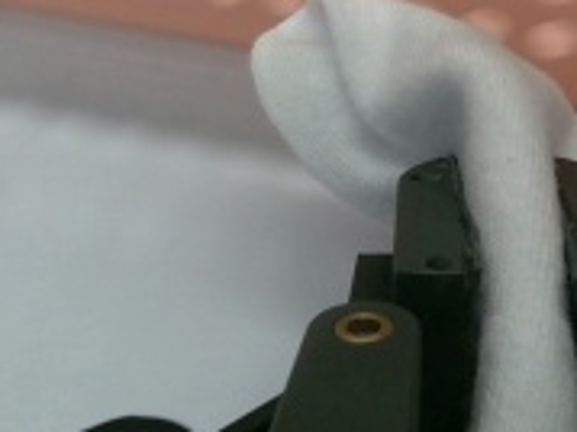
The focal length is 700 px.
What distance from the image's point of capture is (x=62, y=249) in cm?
16.0

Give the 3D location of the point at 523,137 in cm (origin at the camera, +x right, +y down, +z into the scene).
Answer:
(3.0, -1.0, 8.6)

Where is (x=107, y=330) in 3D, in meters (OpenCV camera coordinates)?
(-0.033, 0.022, 0.147)

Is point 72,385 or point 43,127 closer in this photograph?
point 72,385

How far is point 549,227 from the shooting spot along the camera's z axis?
0.267 feet

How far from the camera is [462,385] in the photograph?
7.5 centimetres

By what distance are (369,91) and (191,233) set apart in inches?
2.88

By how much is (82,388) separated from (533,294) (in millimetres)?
93

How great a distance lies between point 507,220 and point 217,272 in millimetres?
79

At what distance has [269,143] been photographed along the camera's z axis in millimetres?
164

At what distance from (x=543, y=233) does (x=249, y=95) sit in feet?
0.347

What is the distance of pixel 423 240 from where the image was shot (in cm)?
8.0

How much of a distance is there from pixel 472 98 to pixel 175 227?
85 millimetres

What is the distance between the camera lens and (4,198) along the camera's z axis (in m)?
0.170

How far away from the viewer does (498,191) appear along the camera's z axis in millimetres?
84

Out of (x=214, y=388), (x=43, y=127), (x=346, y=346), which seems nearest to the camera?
(x=346, y=346)

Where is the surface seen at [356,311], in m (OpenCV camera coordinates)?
(0.007, 0.010, 0.074)

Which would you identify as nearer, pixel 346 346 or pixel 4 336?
pixel 346 346

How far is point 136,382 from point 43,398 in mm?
17

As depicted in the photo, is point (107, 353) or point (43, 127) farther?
point (43, 127)

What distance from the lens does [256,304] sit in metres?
0.143

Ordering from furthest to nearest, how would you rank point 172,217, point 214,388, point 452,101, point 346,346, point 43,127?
point 43,127 > point 172,217 > point 214,388 > point 452,101 > point 346,346

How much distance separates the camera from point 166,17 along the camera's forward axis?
0.181 m
